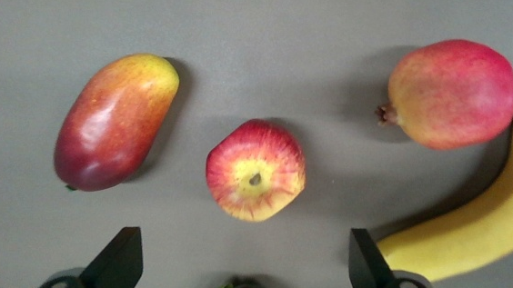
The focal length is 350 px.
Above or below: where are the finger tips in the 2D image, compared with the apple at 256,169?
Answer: The finger tips appear below the apple at 256,169 in the 2D image.
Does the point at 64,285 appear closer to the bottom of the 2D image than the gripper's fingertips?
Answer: Yes.
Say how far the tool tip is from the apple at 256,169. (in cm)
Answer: 7.3cm.
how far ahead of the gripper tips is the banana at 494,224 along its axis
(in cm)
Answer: Approximately 8.0cm.
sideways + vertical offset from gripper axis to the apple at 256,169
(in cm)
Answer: The alignment correction needed for the apple at 256,169 in gripper coordinates is 0.3cm to the right and 2.0cm up.
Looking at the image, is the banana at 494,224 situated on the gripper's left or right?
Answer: Right, as far as I can tell.
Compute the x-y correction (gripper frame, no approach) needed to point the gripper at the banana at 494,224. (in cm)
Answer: It's 17.0cm to the right and 2.3cm down in the gripper's frame.
